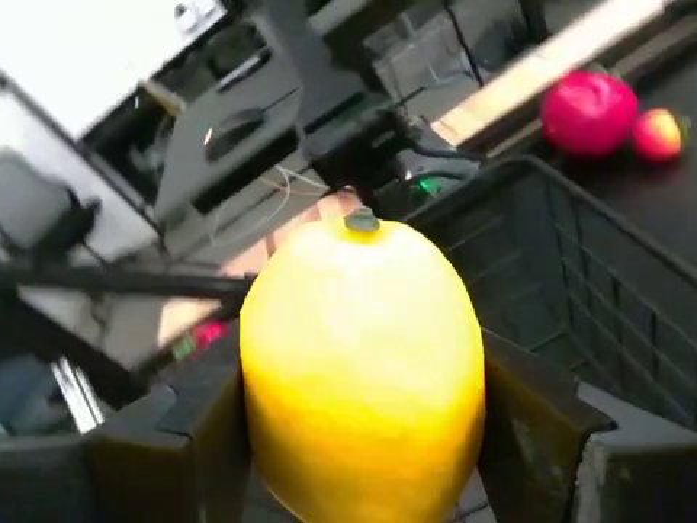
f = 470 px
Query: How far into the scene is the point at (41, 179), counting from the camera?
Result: 283.2 centimetres
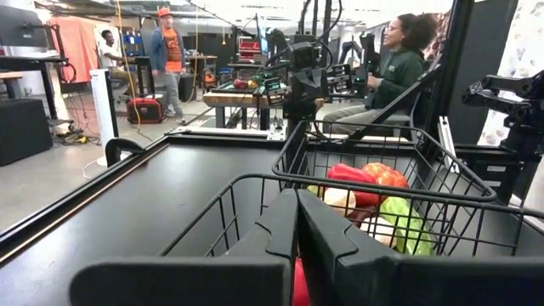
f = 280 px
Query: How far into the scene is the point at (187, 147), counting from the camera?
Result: 74.1 centimetres
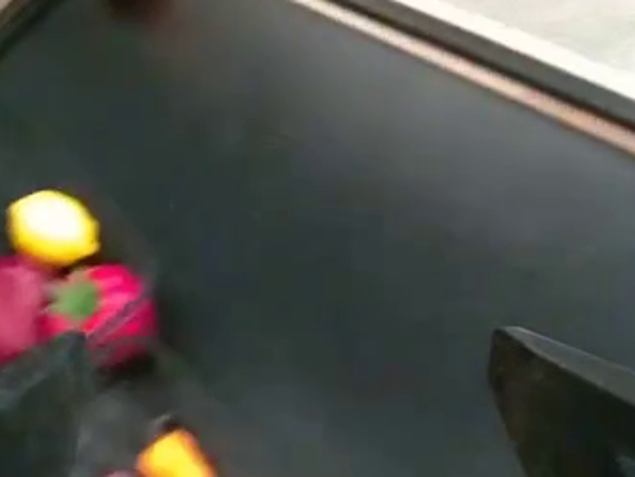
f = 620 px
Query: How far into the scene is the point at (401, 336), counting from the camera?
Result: 43.5 centimetres
